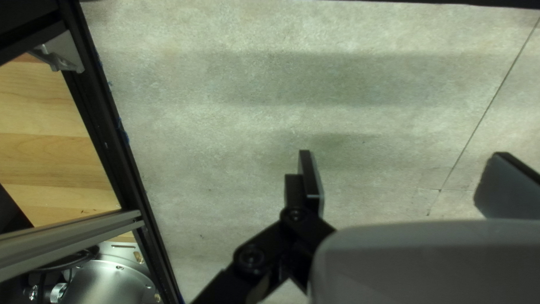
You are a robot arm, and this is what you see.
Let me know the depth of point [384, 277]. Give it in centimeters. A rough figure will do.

7 cm.

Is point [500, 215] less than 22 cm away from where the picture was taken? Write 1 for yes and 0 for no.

1

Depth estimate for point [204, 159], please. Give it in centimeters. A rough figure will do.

Close to 29 cm.

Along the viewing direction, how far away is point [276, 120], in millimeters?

260 mm or so.

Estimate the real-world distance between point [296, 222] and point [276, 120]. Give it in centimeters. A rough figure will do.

Around 16 cm.

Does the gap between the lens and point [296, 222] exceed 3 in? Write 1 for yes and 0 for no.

1

